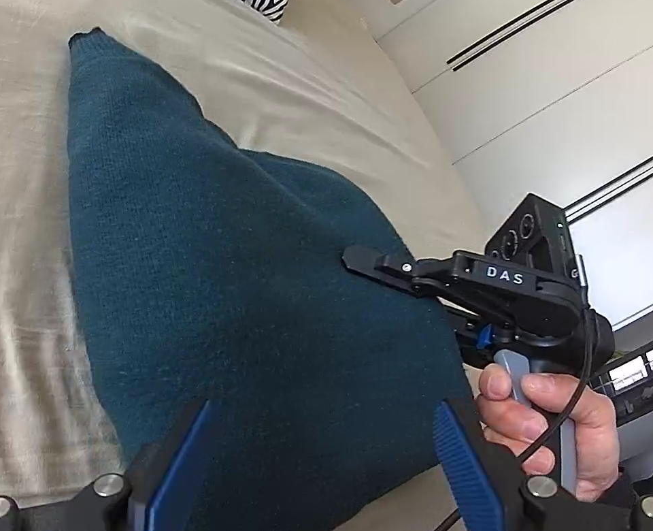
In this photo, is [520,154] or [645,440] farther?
[645,440]

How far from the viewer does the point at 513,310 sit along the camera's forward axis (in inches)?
8.63

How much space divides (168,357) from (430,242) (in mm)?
531

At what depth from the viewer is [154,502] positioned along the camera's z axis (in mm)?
66

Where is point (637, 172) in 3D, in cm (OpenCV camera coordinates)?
(132.5, -41.9, 138.6)

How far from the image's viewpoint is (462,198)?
1.02 m

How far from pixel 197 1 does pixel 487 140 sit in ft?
5.60

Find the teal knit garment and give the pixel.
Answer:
(215, 299)

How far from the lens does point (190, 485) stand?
0.08 m

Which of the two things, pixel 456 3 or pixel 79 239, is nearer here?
pixel 79 239

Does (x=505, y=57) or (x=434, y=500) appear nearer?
(x=434, y=500)

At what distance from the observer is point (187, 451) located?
0.08 meters

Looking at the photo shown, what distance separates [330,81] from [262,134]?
1.117 feet

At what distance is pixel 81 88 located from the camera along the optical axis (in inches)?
7.83

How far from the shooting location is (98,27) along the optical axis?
10.36 inches

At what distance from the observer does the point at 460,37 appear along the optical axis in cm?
193.8

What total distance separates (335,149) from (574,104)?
165.6 centimetres

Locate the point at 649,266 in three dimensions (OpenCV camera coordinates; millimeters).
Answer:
(1331, -19, 1343)
